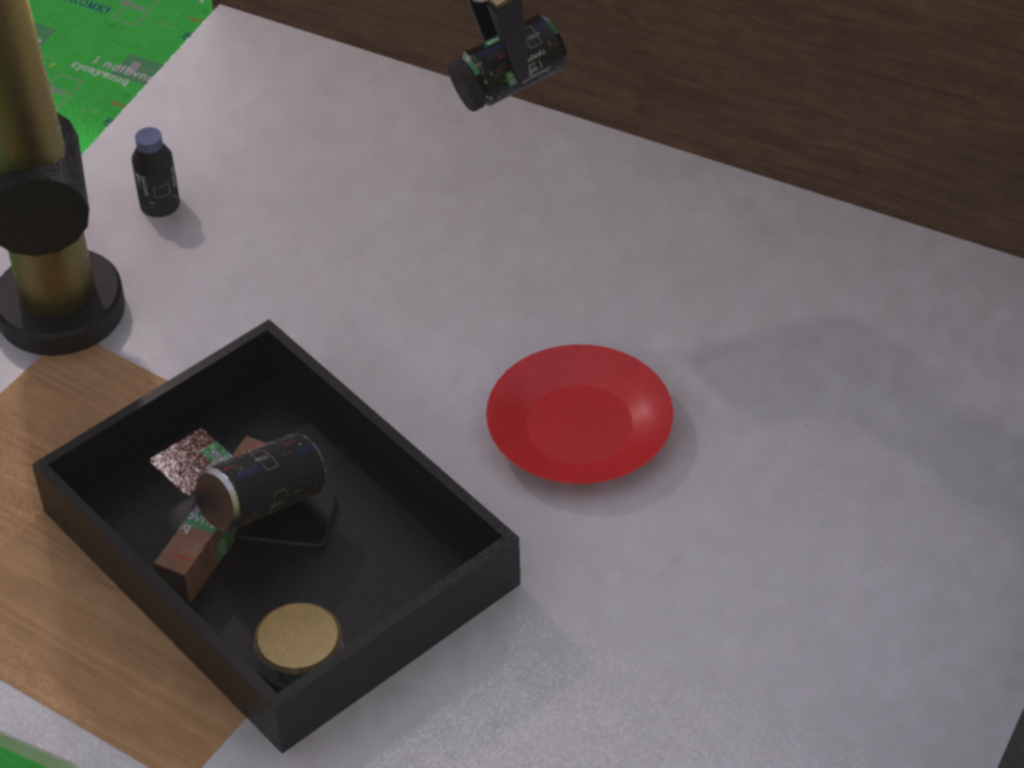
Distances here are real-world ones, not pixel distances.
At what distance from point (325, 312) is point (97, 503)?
0.351 metres

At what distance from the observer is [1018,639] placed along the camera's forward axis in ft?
7.784

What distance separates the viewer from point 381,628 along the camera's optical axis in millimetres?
2303

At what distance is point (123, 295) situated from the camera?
8.827 feet

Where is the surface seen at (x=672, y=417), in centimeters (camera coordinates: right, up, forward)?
(16.7, -3.5, 254.6)

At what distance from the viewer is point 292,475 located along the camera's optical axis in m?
2.427

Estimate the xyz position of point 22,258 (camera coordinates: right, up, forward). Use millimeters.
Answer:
(-519, 133, 2587)

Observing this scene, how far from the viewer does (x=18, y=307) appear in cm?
265.6

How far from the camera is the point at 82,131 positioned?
3900 millimetres

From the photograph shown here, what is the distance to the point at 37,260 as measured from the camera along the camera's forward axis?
258.3 centimetres

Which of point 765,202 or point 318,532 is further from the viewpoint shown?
point 765,202

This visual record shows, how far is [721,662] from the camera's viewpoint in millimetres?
2361

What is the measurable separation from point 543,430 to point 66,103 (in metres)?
1.655

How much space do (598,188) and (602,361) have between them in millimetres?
289

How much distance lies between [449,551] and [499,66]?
51.1 cm

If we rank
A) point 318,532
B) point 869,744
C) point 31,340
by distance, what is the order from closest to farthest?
1. point 869,744
2. point 318,532
3. point 31,340

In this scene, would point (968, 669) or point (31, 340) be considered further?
point (31, 340)

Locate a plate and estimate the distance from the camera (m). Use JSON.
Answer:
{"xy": [579, 414], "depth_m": 2.577}
